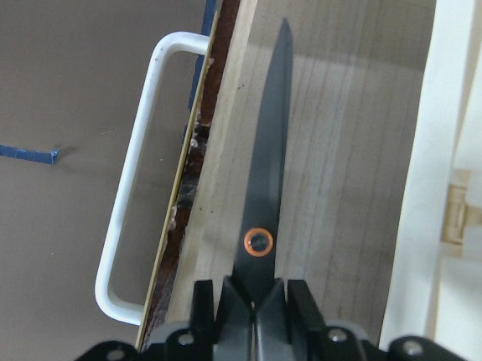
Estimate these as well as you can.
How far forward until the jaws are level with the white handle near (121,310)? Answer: 2.1 in
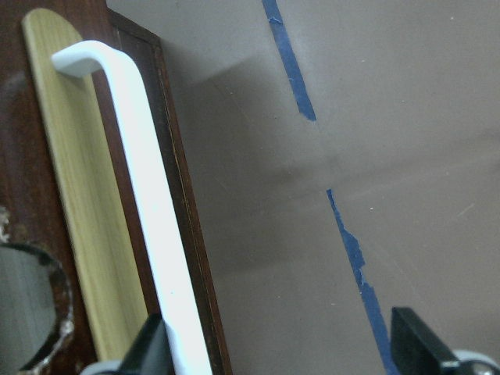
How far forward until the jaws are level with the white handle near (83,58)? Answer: 0.4 in
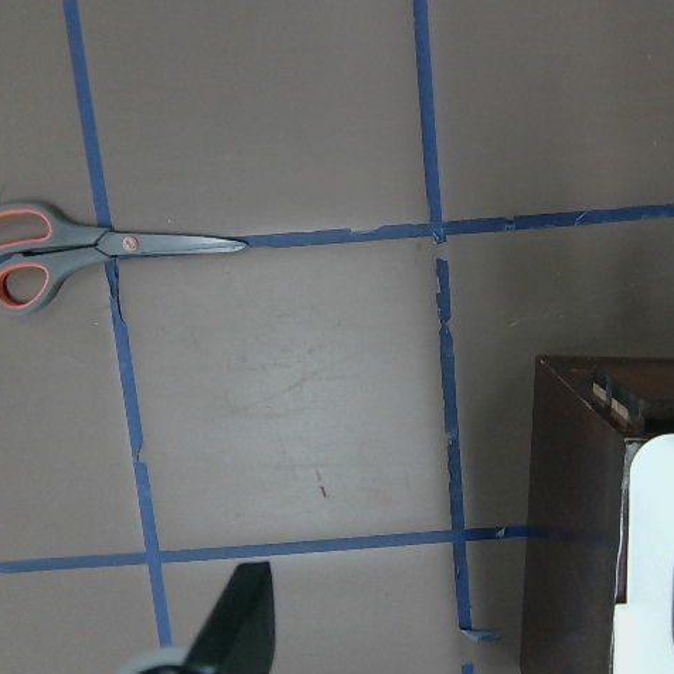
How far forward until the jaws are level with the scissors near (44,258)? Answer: 12.9 in
